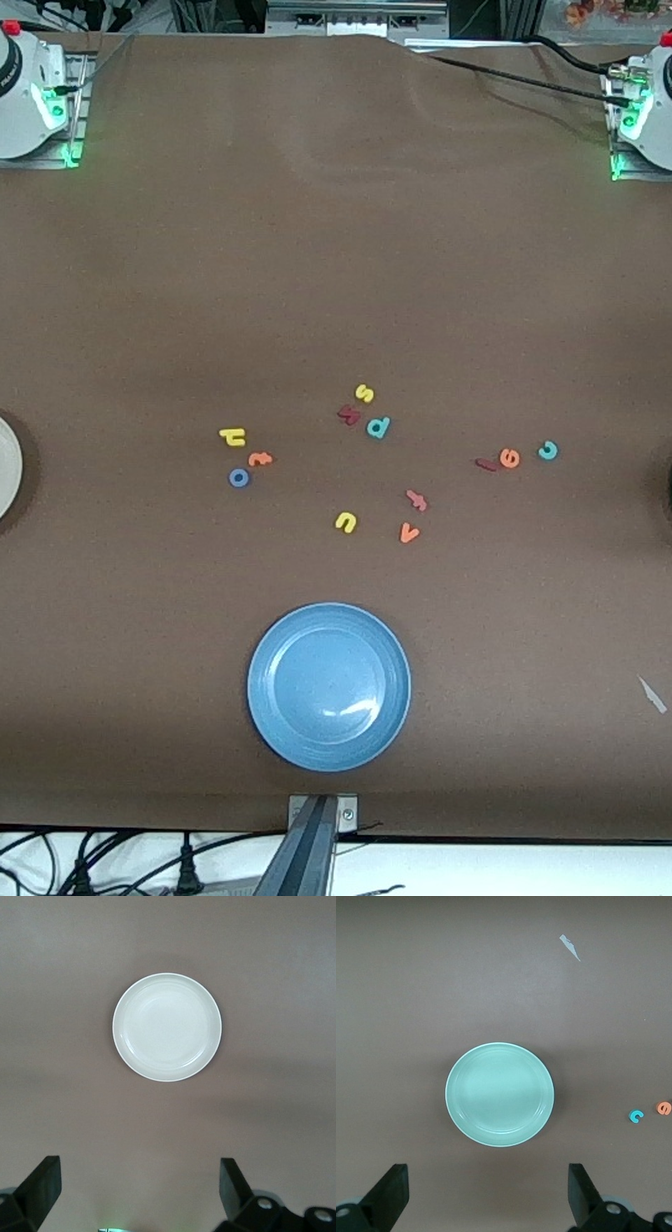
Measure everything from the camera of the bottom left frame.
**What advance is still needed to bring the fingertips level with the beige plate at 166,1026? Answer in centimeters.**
About 36.1 centimeters along the axis.

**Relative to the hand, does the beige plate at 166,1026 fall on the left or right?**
Right, as far as I can tell.

